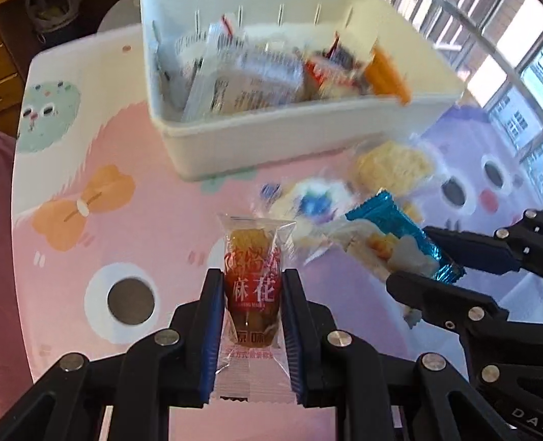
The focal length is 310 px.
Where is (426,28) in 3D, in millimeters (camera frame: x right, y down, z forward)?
(363, -424, 550)

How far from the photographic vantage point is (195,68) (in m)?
0.273

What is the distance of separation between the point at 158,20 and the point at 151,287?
12.64 inches

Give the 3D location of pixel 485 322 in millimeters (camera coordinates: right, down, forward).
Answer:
(85, 41, 99)

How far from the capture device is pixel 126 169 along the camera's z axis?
0.279 metres

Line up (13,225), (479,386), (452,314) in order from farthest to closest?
(13,225), (452,314), (479,386)

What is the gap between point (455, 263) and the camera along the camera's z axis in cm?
14.7

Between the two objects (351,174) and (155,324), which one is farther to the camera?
(351,174)

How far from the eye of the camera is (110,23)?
639mm

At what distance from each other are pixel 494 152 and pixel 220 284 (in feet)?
1.494

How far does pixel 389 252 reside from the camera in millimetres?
151

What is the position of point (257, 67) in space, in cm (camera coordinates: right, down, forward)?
(-1.1, -13.5, 25.5)

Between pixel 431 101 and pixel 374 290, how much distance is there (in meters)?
0.187

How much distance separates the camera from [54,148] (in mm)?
275

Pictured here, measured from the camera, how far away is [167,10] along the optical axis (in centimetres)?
31.6

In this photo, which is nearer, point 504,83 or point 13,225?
point 13,225

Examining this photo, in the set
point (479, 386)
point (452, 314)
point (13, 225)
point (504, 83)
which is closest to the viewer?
point (479, 386)

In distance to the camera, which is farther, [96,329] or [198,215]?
[198,215]

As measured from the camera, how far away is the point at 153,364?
6.9 centimetres

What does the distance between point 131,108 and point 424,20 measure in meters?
0.648

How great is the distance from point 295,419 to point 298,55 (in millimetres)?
332

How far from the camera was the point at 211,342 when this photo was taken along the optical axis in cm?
8.6

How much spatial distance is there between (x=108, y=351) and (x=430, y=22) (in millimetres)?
801
